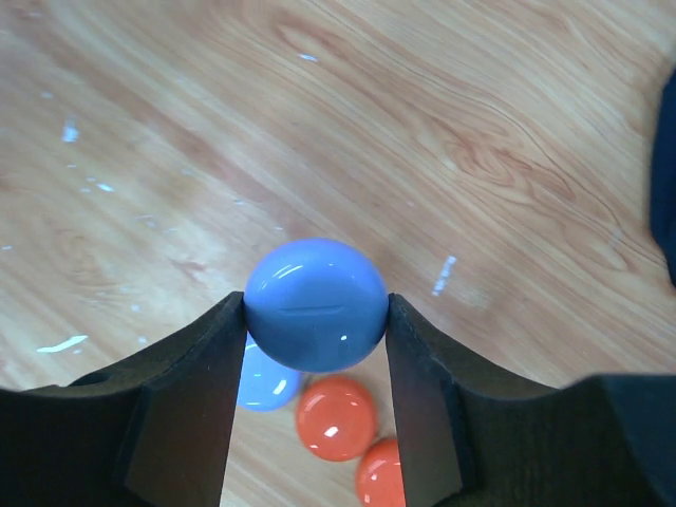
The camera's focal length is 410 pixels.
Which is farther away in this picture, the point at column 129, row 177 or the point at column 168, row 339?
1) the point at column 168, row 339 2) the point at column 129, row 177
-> 2
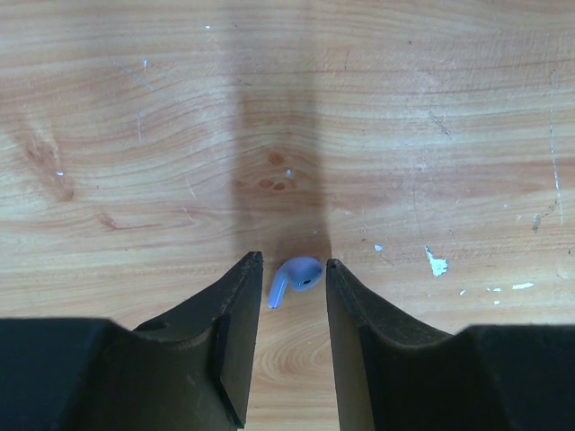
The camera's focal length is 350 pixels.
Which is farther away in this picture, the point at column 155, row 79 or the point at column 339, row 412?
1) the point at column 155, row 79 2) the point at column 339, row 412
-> 1
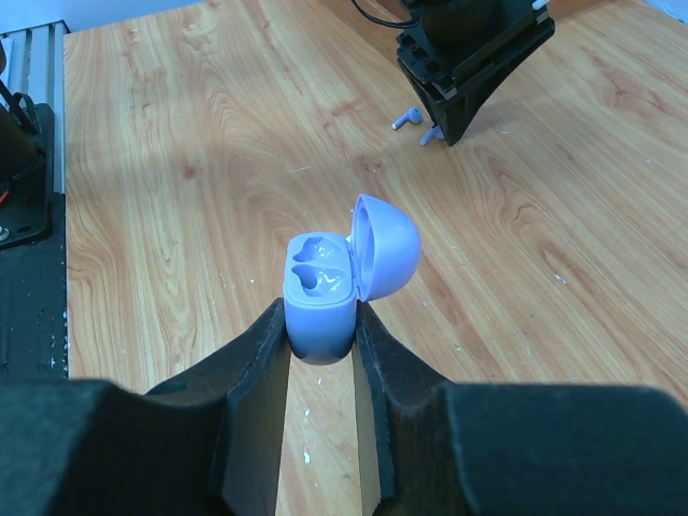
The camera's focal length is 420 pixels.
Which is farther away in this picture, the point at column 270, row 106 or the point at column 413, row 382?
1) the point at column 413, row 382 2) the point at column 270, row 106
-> 2
